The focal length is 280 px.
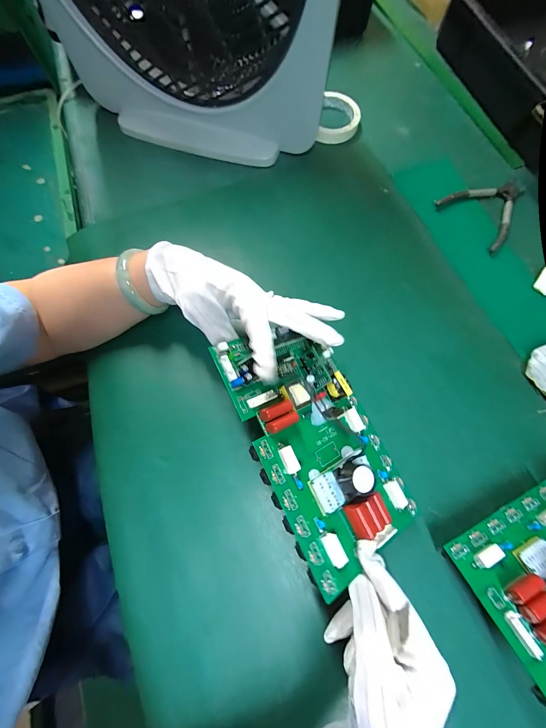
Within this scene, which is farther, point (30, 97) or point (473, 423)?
point (30, 97)

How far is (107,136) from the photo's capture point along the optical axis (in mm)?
433

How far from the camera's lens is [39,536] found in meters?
0.267

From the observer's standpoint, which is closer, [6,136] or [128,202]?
[128,202]

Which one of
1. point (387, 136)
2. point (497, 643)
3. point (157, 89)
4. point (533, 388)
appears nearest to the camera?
point (497, 643)

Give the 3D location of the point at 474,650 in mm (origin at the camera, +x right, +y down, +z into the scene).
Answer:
(194, 276, 265)

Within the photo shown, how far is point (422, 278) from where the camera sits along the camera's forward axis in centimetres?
38.2

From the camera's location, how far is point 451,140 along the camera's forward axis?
470mm

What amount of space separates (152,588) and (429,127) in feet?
2.505

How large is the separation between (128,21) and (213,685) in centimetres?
72.2

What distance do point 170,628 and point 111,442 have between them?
19.0cm

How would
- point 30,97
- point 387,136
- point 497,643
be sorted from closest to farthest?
point 497,643
point 387,136
point 30,97

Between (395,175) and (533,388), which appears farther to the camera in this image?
(395,175)

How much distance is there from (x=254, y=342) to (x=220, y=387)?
123 mm

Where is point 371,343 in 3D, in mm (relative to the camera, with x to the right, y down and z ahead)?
(127, -26, 354)

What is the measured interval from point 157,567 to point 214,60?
58.0 cm

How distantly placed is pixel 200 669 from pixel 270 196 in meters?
0.556

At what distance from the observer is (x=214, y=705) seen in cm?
24.2

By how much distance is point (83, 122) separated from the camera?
0.435 meters

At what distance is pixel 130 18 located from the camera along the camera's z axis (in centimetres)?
33.5

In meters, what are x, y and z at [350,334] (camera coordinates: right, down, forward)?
(0.099, -0.038, 0.355)

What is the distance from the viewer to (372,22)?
1.721ft

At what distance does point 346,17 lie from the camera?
1.629 ft
